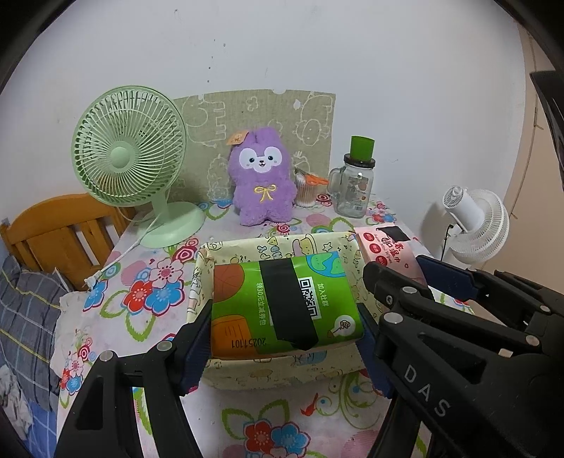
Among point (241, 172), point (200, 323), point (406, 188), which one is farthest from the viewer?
point (406, 188)

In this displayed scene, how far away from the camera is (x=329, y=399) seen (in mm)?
197

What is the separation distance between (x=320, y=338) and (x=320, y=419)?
0.173 metres

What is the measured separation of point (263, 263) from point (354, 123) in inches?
20.82

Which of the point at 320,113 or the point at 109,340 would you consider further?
the point at 320,113

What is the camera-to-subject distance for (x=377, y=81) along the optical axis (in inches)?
15.94

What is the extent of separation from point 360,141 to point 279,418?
1.592 ft

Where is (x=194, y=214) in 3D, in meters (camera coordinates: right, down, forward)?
(-0.205, -0.073, 0.462)

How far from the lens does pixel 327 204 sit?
1.782ft

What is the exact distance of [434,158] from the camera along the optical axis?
56.5cm

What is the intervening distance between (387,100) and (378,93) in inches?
1.37

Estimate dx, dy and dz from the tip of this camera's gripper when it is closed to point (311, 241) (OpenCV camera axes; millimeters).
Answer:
(34, -41, 141)

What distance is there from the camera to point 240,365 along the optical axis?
14.2cm

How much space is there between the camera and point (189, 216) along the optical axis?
1.486 ft

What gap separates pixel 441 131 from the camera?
50.3cm

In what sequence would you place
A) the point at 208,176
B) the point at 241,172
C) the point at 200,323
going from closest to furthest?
1. the point at 200,323
2. the point at 241,172
3. the point at 208,176

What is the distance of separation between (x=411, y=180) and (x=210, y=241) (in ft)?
2.104

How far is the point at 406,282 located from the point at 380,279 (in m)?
0.018

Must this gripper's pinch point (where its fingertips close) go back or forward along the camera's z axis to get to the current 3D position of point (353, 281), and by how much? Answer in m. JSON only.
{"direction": "forward", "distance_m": 0.126}

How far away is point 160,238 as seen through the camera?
1.307ft

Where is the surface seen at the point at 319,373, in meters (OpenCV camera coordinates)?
(0.034, 0.122, 0.181)

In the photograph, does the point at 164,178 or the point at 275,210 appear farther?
the point at 275,210

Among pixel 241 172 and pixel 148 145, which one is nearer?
pixel 148 145

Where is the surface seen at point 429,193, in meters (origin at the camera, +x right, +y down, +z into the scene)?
(0.536, -0.195, 0.652)

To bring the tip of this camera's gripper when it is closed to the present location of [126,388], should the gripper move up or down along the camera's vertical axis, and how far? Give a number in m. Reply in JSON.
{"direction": "down", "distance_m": 0.022}

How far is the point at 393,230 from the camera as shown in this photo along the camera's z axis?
0.499 feet

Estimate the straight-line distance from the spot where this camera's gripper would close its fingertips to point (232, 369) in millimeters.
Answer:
70
